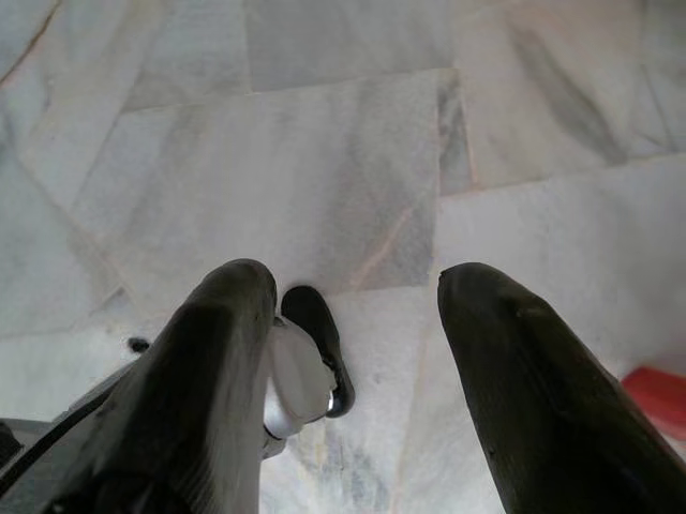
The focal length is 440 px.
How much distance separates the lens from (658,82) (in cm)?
66.8

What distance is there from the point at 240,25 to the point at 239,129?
0.17 m

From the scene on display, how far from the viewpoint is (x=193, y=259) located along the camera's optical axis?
2.251ft

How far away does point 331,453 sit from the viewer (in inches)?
25.61

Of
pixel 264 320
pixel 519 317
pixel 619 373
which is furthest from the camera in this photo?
pixel 619 373

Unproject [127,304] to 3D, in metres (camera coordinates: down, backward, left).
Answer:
(0.088, -0.692, 0.338)

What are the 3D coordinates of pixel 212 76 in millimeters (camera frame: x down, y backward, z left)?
(-280, -704, 205)

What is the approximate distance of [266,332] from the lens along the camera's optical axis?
0.10 meters

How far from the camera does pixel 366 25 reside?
0.69 meters

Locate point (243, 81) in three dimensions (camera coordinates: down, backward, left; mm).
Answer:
(-269, -699, 154)

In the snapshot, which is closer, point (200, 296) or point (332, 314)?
point (200, 296)

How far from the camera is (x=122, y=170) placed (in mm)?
705

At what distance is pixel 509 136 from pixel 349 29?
303mm

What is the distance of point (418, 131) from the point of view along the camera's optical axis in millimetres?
673

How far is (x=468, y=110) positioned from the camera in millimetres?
672

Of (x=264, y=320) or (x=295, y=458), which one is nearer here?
(x=264, y=320)

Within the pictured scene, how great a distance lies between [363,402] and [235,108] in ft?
1.64

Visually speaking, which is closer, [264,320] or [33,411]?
[264,320]

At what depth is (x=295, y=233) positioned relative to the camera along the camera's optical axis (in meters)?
0.67

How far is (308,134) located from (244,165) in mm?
111

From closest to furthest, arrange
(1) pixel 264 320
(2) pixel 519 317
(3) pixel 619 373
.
(2) pixel 519 317
(1) pixel 264 320
(3) pixel 619 373

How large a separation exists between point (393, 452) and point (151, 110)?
0.66 metres

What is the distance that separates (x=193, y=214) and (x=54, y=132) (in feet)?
0.91
